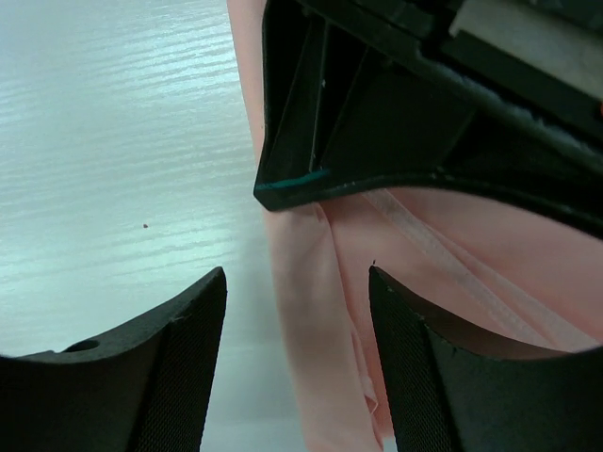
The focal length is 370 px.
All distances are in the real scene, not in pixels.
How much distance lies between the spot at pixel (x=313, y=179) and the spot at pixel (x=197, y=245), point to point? The direct distance between the spot at pixel (x=313, y=179) and the spot at pixel (x=197, y=245) works out to 0.077m.
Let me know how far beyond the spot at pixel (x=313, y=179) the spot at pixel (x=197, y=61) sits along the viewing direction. From the viewpoint, the spot at pixel (x=197, y=61) is farther than the spot at pixel (x=313, y=179) by approximately 0.037m.
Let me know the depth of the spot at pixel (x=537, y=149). The estimated depth of the spot at pixel (x=537, y=149) from the camera is 0.069m.
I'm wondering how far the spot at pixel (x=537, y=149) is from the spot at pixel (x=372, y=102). From the spot at pixel (x=372, y=102) to the spot at pixel (x=537, y=149) it is 0.042m.
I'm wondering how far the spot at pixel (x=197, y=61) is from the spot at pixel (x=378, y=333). As the crow flies, the spot at pixel (x=378, y=333) to the spot at pixel (x=197, y=61) is 0.137m.
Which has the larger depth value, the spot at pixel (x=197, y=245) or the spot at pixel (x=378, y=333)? Comparing the spot at pixel (x=197, y=245) with the spot at pixel (x=378, y=333), the object at greater depth is the spot at pixel (x=197, y=245).
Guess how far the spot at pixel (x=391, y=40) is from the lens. The depth at the spot at pixel (x=391, y=40) is 0.074m.
